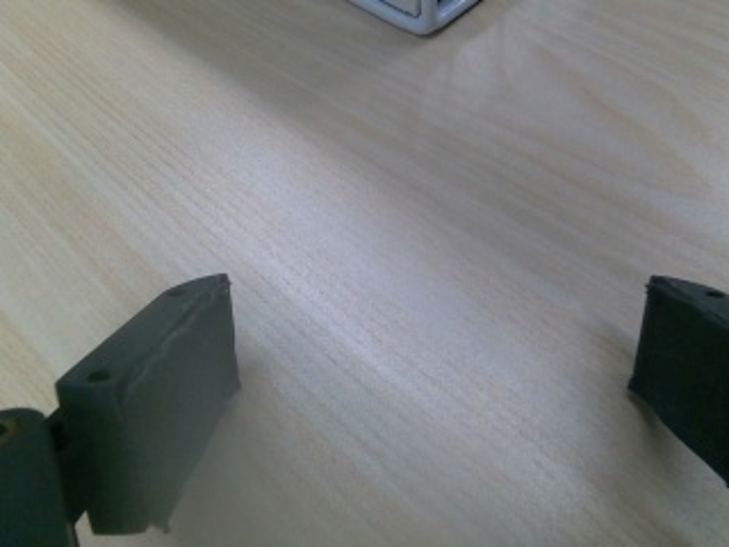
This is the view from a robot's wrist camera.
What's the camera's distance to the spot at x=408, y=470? 3.7 inches
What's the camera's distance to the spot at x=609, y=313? 4.2 inches
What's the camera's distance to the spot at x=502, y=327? 4.2 inches
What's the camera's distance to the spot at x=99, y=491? 2.3 inches
